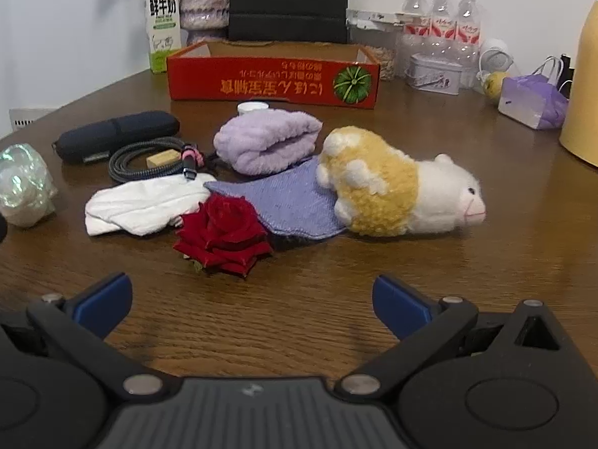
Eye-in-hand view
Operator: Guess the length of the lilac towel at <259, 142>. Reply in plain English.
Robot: 10.2 cm.
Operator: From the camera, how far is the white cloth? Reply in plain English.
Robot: The depth is 27.3 cm.
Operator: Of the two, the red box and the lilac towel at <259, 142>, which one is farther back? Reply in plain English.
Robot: The red box is further away.
